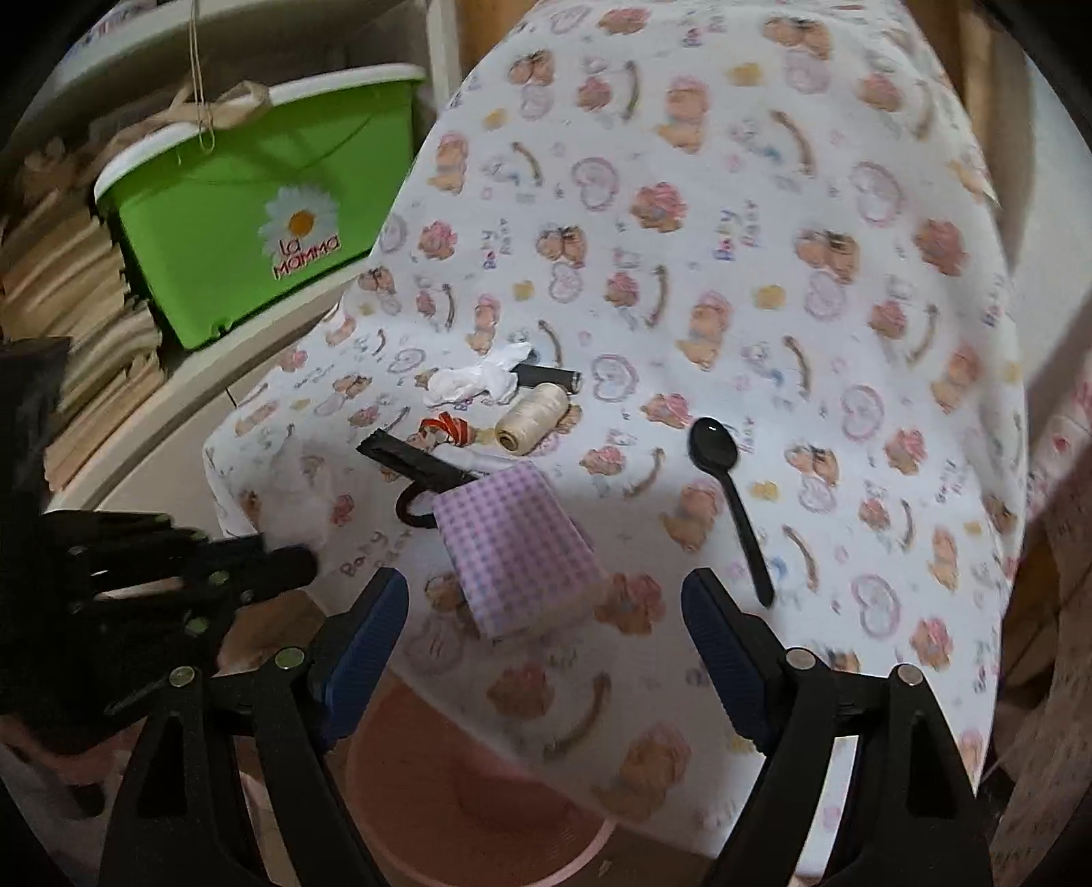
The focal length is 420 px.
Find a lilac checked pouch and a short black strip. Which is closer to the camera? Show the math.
Lilac checked pouch: pixel (518, 552), depth ≈ 16.0 cm
Short black strip: pixel (547, 375), depth ≈ 27.2 cm
Comparison: 16.0 < 27.2
Closer to the camera: lilac checked pouch
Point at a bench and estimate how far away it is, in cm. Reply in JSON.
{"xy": [784, 286], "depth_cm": 19.3}
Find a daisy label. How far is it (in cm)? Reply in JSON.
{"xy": [302, 223], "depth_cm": 39.0}
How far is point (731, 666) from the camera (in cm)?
7.4
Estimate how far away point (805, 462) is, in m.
0.22
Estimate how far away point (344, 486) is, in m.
0.23
